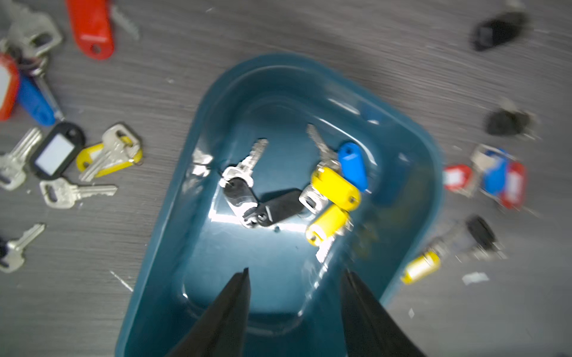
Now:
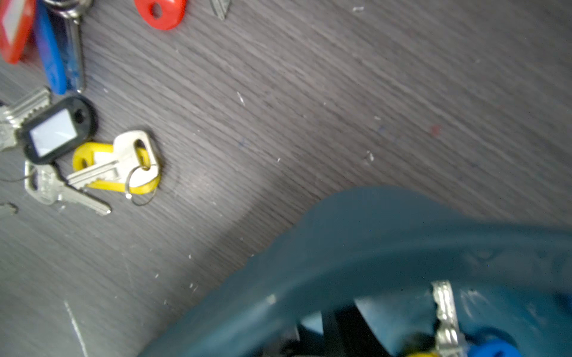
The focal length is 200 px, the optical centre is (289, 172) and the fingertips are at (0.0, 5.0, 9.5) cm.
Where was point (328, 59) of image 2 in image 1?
[207, 41]
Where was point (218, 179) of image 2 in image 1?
[178, 133]
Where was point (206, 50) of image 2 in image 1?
[137, 61]
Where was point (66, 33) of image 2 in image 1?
[37, 85]
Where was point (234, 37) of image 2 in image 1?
[150, 47]
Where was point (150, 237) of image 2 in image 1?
[151, 191]
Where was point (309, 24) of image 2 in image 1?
[189, 26]
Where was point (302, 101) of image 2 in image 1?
[204, 68]
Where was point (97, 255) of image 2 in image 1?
[120, 223]
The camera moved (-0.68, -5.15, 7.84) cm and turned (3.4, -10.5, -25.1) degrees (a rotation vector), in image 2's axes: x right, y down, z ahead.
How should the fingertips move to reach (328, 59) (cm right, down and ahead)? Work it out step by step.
Same point in image 1: (207, 41)
Lens distortion: small, but non-square pixels can throw off triangulation
Estimated depth ≈ 7.9 cm
Right of the camera ≈ 1.5 cm
Down from the camera ≈ -4.2 cm
From the fingertips = (right, down, depth) - fingertips = (1.5, -4.2, 7.9) - (0.0, 5.0, 9.5) = (1.5, -9.2, -1.6) cm
Is that point where the fingertips would close? no
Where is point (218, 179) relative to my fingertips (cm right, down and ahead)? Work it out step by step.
Same point in image 1: (178, 133)
Lens distortion: small
Corrected for the turn = (178, 133) rotated by (-3.4, 10.5, 25.1) degrees = (244, 115)
Parallax in y = 115 - 179 = -64 px
Pixels from centre = 115 - 172 = -57 px
Depth = (focal length * move down - pixels from centre * move ahead) / parallax = (200 * (-5.15) - (-57) * 7.84) / (-64) = (-1030 - (-446.88)) / (-64) = -583.12 / (-64) = 9.1 cm
Right of the camera = (x - centre x) * depth / focal length = (218 - 289) * 9.1 / 200 = -3.2 cm
Down from the camera = (y - centre y) * depth / focal length = (179 - 172) * 9.1 / 200 = 0.3 cm
From the fingertips = (right, down, depth) - fingertips = (-3.2, 0.3, 9.1) - (0.0, 5.0, 9.5) = (-3.2, -4.7, -0.4) cm
Is that point where the fingertips would close? no
